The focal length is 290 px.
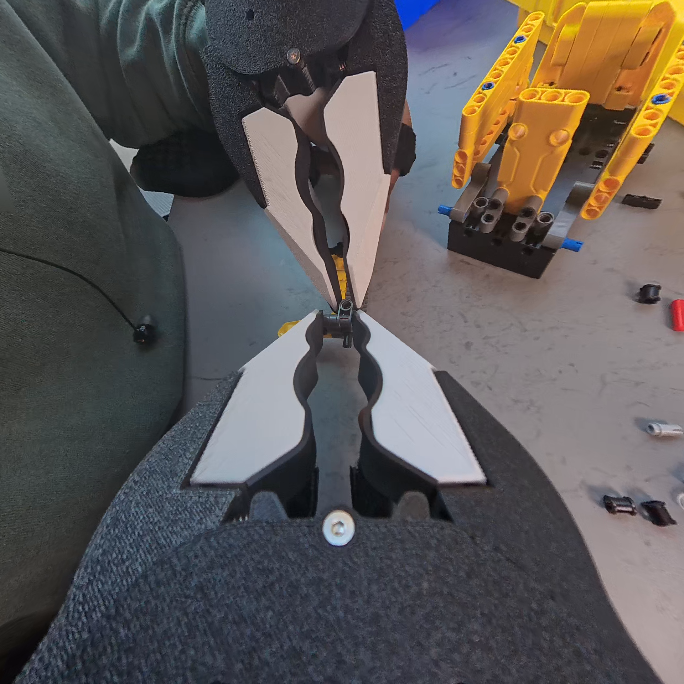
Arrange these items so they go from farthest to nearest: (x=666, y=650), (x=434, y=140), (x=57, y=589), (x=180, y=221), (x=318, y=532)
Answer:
(x=180, y=221)
(x=434, y=140)
(x=57, y=589)
(x=666, y=650)
(x=318, y=532)

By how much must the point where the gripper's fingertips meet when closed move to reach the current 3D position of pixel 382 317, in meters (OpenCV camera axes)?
(0.026, -0.001, 0.034)

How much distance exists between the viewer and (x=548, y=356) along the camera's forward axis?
15.2 cm

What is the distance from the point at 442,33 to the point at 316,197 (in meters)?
0.206

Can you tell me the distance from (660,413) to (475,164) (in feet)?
0.490

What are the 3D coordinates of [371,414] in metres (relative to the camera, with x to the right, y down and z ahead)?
(0.008, 0.020, 0.079)

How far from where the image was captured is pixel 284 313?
0.210 m

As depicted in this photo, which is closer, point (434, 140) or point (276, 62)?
point (276, 62)

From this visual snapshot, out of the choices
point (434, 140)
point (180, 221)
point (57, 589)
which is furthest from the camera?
point (180, 221)

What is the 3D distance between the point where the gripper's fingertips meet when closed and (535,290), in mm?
113

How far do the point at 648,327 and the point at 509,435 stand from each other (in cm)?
13.4

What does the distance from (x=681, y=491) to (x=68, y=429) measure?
0.282m

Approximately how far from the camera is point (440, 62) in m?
0.255

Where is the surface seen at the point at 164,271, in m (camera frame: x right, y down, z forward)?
(-0.150, -0.059, 0.242)

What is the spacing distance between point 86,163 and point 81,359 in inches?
5.42

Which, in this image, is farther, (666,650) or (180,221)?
(180,221)

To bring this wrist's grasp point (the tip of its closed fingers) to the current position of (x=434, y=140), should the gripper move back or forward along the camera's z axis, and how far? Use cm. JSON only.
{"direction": "forward", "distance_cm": 7.3}

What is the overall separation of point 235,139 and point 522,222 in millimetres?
149

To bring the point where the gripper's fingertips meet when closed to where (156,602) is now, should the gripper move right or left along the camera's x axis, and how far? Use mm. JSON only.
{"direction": "left", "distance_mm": 28}

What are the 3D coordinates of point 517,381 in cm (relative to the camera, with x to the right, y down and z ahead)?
(9.3, 2.1, 15.2)

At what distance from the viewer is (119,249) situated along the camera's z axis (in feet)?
0.678

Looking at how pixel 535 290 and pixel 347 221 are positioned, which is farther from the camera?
pixel 535 290

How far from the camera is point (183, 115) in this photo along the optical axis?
0.267 metres

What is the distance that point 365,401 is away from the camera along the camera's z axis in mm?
171

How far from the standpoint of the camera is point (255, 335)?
0.689 feet

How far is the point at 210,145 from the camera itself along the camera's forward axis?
27.4 centimetres

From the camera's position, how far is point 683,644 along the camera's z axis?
0.348ft
